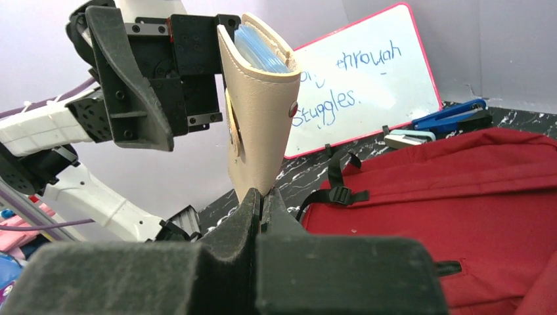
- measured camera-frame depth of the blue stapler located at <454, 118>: 62.1cm
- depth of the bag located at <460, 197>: 40.3cm
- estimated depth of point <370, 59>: 72.0cm
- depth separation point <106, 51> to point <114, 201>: 31.4cm
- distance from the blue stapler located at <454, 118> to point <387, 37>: 25.8cm
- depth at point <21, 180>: 43.9cm
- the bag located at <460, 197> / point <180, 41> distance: 41.0cm
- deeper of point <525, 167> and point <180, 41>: point <525, 167>
